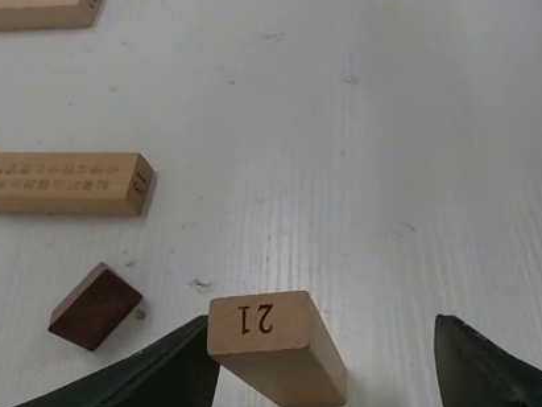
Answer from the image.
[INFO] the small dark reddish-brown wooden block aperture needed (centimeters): 3.0
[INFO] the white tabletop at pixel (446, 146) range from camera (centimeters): 22.4
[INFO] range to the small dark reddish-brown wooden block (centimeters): 19.5
